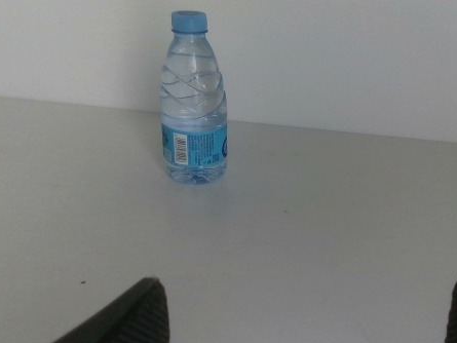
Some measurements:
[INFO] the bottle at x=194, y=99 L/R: left
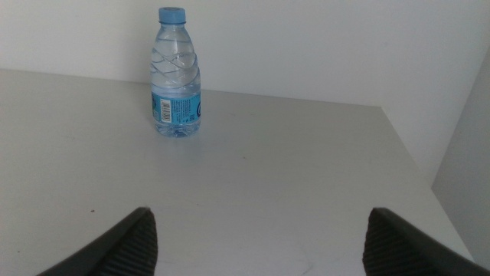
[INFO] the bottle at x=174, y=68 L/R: left
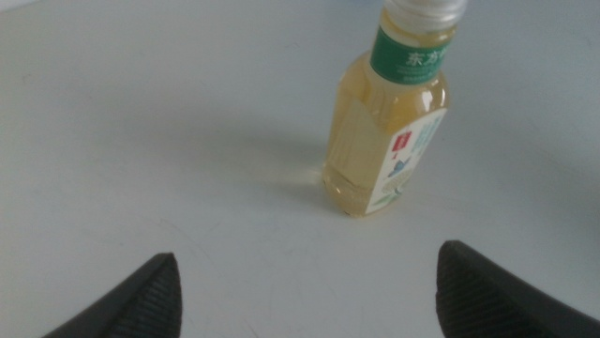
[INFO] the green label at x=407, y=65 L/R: right
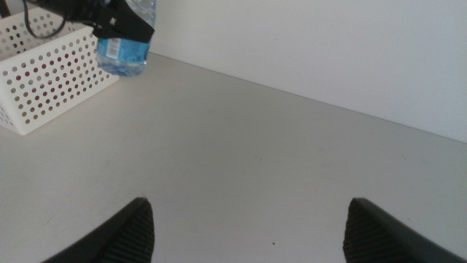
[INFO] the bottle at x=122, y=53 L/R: left
